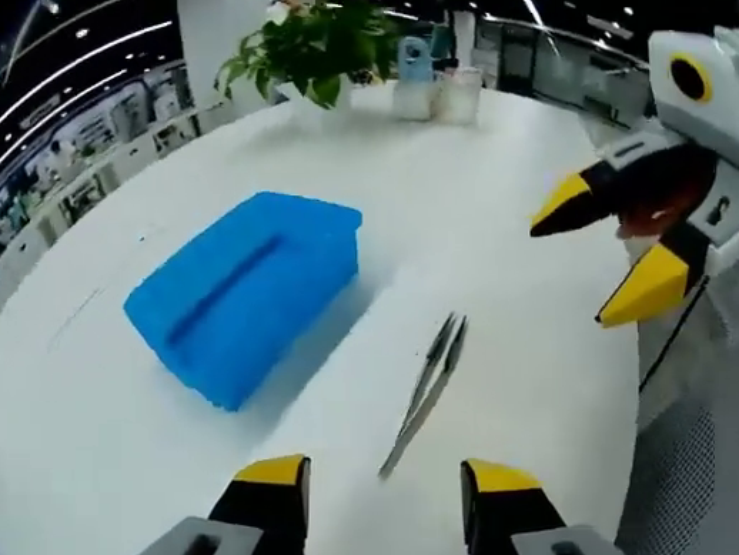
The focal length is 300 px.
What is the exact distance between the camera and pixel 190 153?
2.176 feet

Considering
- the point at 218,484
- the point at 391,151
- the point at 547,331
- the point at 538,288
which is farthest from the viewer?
the point at 391,151

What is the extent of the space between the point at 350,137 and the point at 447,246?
37.8 cm

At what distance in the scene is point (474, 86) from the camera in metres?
0.517

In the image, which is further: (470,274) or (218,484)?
(470,274)

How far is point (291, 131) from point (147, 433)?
654 mm

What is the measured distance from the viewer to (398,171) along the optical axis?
40.6 cm

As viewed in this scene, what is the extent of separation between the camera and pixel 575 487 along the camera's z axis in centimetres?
11.3

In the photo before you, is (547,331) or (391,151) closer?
(547,331)

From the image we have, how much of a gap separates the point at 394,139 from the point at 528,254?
0.368 meters

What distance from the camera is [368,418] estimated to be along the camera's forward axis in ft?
0.540

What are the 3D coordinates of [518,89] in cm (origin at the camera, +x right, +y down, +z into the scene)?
(246.2, -334.9, 395.1)

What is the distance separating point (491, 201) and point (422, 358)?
238mm

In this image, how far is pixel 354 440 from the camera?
0.510 feet

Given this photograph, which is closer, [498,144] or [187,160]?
[498,144]

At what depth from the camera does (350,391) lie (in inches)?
7.03

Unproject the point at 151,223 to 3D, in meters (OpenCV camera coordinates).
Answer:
(-0.354, -0.099, 0.389)

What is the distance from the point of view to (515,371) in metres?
0.178

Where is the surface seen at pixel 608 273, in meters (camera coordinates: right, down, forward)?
(0.250, -0.013, 0.243)

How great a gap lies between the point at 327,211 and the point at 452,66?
1783mm

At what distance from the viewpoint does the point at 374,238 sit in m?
0.291

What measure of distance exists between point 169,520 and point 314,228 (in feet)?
0.842

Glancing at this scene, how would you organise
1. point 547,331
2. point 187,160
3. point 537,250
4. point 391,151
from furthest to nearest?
point 187,160 > point 391,151 > point 537,250 > point 547,331
